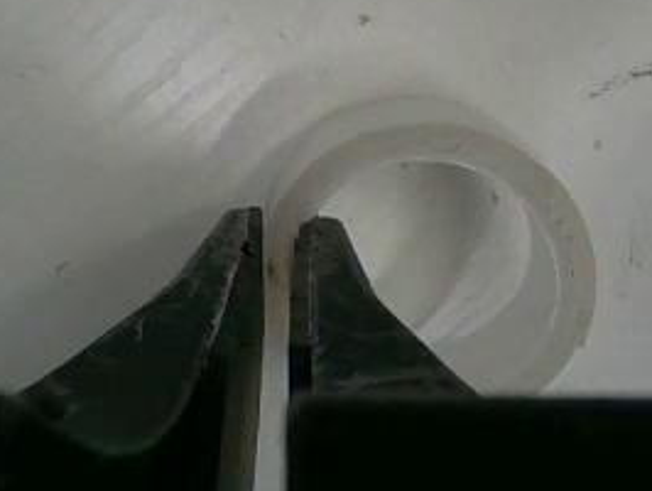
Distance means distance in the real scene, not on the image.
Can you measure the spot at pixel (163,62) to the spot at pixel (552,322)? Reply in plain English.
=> Just about 92 millimeters.
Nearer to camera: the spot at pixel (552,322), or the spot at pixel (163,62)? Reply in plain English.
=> Closer: the spot at pixel (163,62)
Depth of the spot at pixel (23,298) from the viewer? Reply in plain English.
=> Depth: 149 millimeters.
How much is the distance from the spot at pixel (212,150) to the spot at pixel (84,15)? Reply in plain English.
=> Around 29 millimeters, point to point.
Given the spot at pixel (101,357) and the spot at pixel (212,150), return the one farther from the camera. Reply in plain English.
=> The spot at pixel (212,150) is the farther one.
